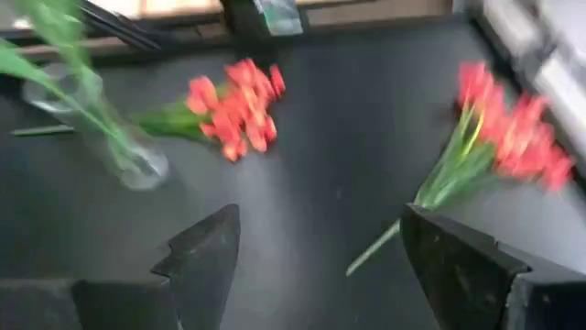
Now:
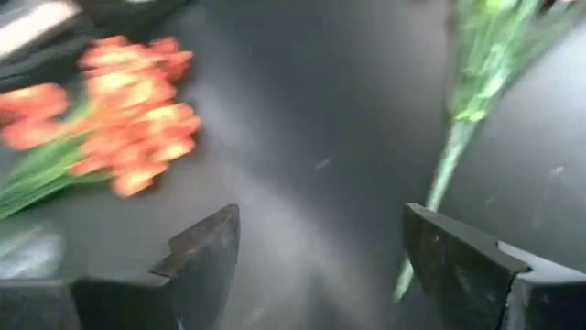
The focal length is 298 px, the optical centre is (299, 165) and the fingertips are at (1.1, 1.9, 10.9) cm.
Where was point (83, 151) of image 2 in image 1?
[210, 118]
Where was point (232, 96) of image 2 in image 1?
[299, 126]
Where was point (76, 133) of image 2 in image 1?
[212, 107]
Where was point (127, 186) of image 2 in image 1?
[225, 153]
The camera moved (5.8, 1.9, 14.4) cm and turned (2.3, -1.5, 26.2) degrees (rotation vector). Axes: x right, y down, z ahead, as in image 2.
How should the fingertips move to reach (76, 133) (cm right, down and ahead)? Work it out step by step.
Same point in image 1: (212, 107)
Lens distortion: small
With the camera's turn undone = (212, 107) rotated by (-2.3, 1.5, -26.2) degrees = (207, 161)
Shift in x = 207 - 76 = 131 px
Pixels from centre = 207 - 299 = -92 px
Depth = (focal length · move right - pixels from centre · move ahead) / shift = (298 · 5.8 - (-92) · 14.4) / 131 = (1728.4 - (-1324.8)) / 131 = 3053.2 / 131 = 23.3 cm
Right of the camera ≈ -17.7 cm
Down from the camera ≈ -2.6 cm
From the fingertips = (right, down, depth) - fingertips = (-17.7, -2.6, 23.3) - (1.1, 1.9, 10.9) = (-18.8, -4.5, 12.4) cm
Would closing now pinch that exact spot? no
